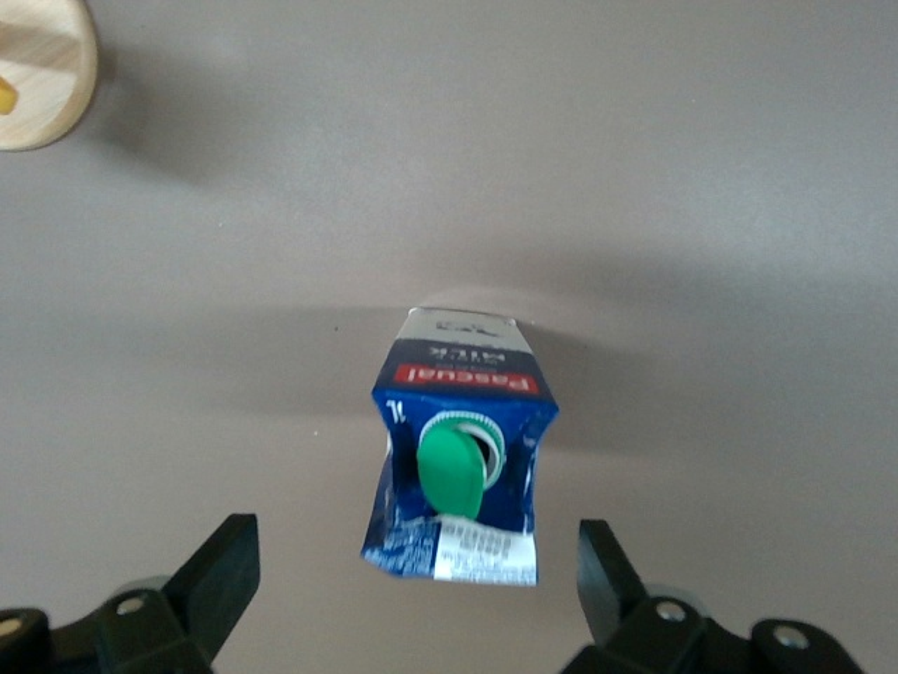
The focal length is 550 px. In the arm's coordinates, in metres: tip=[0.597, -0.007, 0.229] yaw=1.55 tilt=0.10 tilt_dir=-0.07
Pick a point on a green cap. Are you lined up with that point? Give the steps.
Green cap: at (452, 468)
Spot straight below the gripper: (424, 504)
Offset right in the picture ≈ 0.010 m
Offset up in the picture ≈ 0.015 m
Picture right, in the arm's axes = (cos(yaw), sin(yaw)) = (cos(1.55), sin(1.55)) = (0.021, 1.000)
Picture up, in the arm's axes = (-sin(yaw), cos(yaw)) = (-1.000, 0.021)
Move = offset right × picture right + offset up × picture up = 0.010 × (0.021, 1.000) + 0.015 × (-1.000, 0.021) = (-0.015, 0.010) m
Target = tip + move = (0.597, -0.007) + (-0.015, 0.010) = (0.582, 0.003) m
Distance to move = √((-0.015)² + 0.010²) = 0.018 m
Lined up (within 0.02 m)? 0.018 < 0.02, so yes
